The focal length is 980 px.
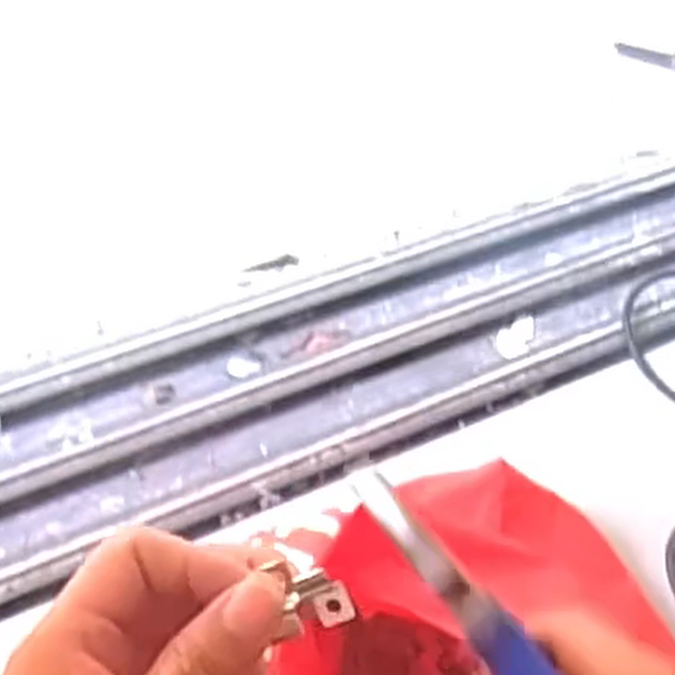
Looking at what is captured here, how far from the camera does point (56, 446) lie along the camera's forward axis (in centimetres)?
68.1

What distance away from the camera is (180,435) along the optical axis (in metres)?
0.70

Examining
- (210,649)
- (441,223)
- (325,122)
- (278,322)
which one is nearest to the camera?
(210,649)

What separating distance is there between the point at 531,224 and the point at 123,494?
16.02 inches

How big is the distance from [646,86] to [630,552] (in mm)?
525

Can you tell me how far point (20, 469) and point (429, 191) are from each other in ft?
1.41

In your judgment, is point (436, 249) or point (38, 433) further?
point (436, 249)

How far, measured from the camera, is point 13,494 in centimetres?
66.0

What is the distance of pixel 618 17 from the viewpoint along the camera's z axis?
105.1cm

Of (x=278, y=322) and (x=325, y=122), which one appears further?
(x=325, y=122)

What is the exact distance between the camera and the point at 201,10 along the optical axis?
105.6 centimetres

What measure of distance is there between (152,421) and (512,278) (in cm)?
32.1

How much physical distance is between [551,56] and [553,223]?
0.860ft

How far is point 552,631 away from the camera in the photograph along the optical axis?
364mm

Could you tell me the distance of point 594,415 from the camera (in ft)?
2.43

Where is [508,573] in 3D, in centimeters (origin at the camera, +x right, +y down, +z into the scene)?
(9.8, 13.4, 56.3)

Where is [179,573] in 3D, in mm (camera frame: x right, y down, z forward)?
(-49, 73, 307)

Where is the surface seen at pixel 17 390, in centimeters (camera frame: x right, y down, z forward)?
(-22.7, 3.8, 70.1)

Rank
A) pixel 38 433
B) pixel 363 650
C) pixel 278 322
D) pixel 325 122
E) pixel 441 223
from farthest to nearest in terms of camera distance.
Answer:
pixel 325 122 > pixel 441 223 > pixel 278 322 > pixel 38 433 > pixel 363 650

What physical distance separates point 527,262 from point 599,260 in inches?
2.41

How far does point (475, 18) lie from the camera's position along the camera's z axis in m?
1.06

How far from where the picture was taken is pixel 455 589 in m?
0.35

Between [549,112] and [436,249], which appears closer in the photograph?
[436,249]
